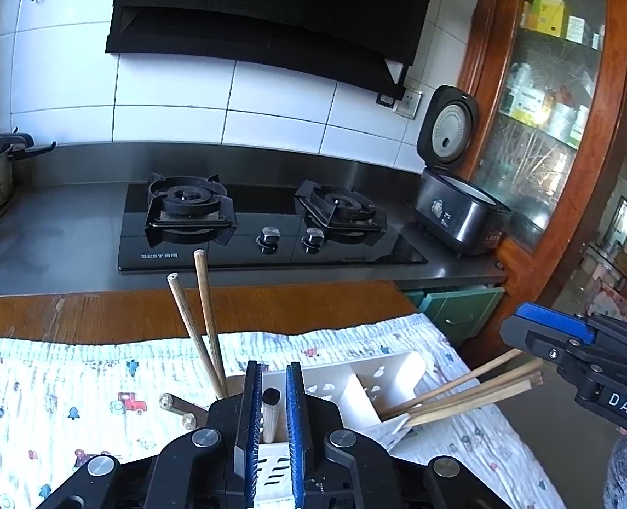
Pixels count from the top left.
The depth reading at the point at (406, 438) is 38 cm.
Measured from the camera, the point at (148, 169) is 88 cm away.
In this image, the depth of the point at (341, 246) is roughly 83 cm.
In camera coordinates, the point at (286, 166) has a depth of 107 cm.
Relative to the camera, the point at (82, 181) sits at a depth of 80 cm.
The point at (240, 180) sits 103 cm from the camera.
